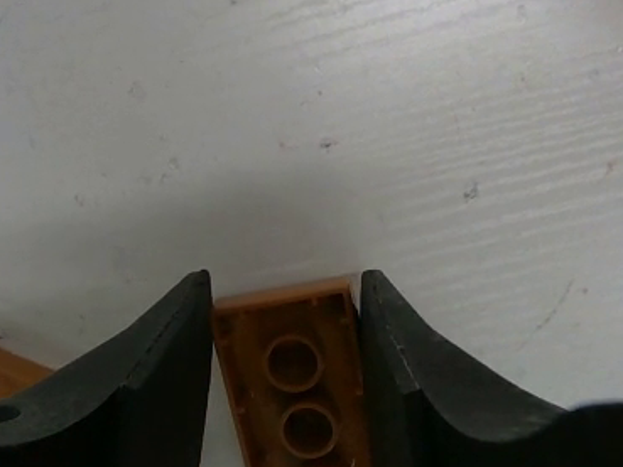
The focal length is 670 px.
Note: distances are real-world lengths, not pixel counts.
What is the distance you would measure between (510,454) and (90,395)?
55 mm

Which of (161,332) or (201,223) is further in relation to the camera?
(201,223)

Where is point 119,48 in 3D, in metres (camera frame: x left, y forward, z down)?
(0.043, 0.147, -0.041)

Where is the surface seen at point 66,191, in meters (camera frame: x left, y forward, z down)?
(0.056, 0.153, -0.010)

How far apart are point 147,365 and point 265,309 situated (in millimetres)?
52

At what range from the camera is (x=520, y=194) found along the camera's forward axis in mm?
153

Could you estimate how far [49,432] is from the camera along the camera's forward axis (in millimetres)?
64

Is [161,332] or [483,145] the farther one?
[483,145]

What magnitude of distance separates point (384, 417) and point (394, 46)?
0.273ft

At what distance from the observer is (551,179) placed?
152 mm

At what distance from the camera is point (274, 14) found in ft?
0.476

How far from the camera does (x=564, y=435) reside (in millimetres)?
38

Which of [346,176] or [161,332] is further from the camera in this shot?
[346,176]

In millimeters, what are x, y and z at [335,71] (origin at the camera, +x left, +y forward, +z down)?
(-5, 148, -36)

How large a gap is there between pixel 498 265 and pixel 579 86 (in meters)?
0.044

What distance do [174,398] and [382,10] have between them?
0.093m

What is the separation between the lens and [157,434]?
0.302 ft

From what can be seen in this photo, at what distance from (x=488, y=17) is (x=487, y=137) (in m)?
0.026

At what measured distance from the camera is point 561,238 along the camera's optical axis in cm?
15.5

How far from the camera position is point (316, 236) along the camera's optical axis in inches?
6.09

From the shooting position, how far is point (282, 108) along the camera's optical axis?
0.489ft
